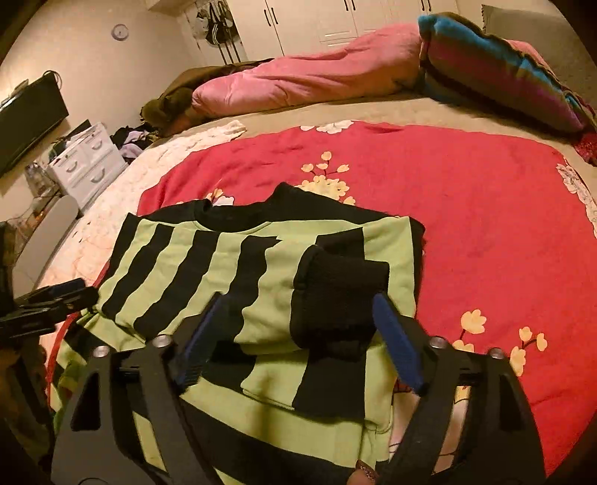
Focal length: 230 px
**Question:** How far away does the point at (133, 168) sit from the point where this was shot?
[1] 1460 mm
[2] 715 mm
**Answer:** 2

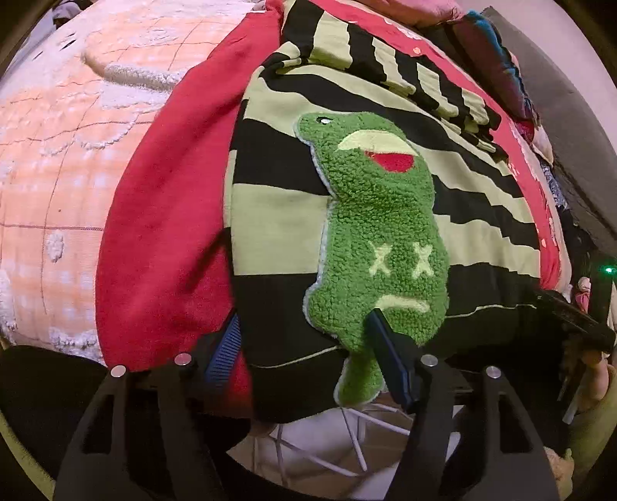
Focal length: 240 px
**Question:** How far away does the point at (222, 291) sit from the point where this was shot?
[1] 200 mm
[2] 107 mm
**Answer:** 2

